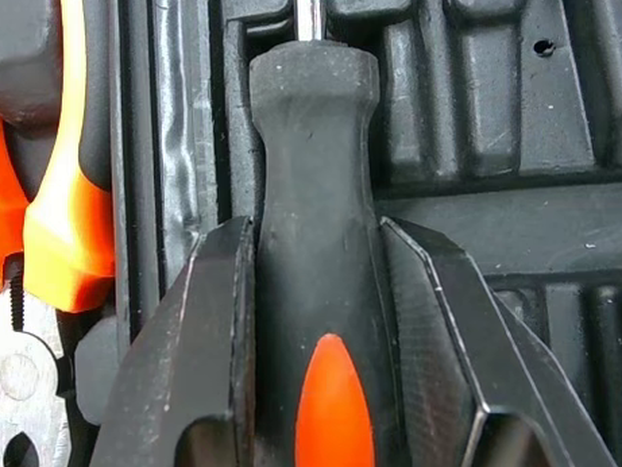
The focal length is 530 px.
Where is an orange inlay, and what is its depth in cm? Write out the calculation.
Position in the image: (312, 415)
Opposite edges: (296, 427), (371, 427)
Size in the image = 371 - 296 = 75 px
Actual size: about 1.1 cm
Distance = focal length * actual size / size in the image = 530 * 1.1 / 75 = 7.8 cm
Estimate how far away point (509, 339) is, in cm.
6.3
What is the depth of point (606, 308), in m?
0.097
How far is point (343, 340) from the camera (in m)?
0.078
